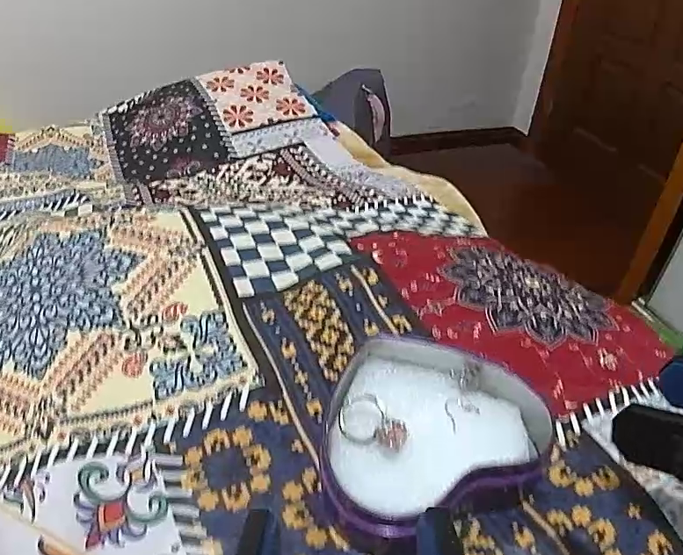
Q1. Can you tell how far the point at <120, 61> is from the camera?
A1. 124.8 cm

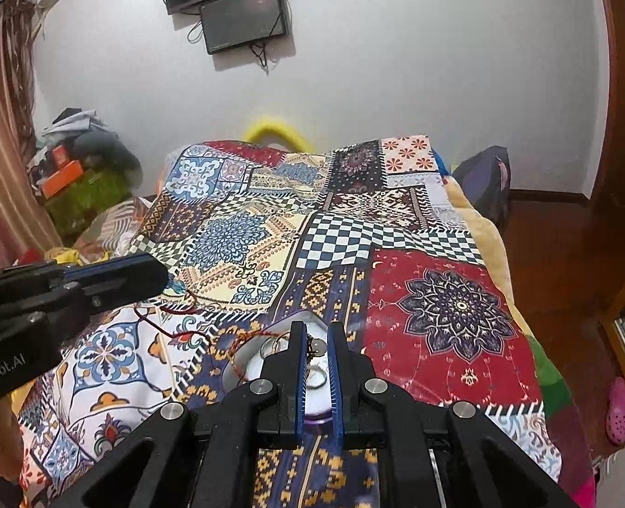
Q2. Can you tell how far the point at <383, 122> is from the camera?
A2. 128.5 cm

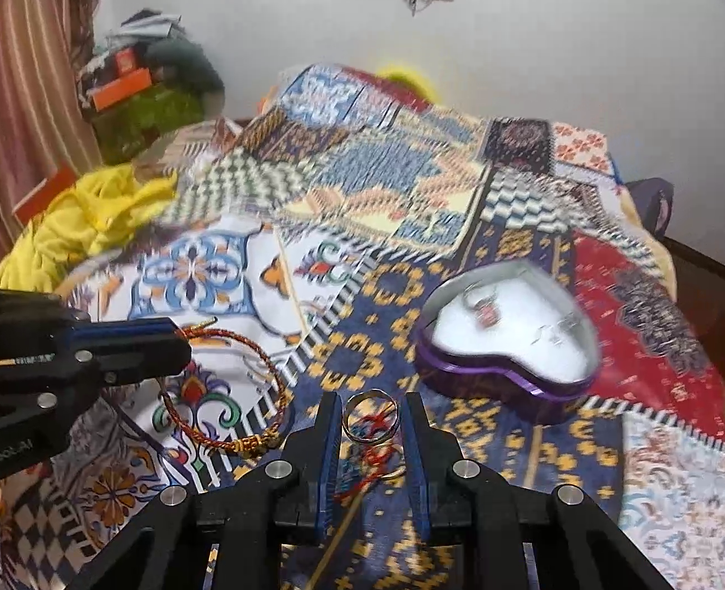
Q3. Can you tell how far the point at <347, 238> is from the camera?
A3. 28.0 cm

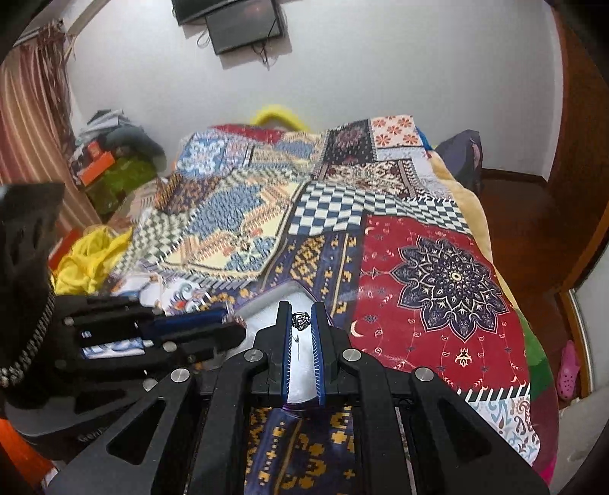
Q4. Can you tell how far the point at <121, 160> is from the camera?
A4. 120.4 cm

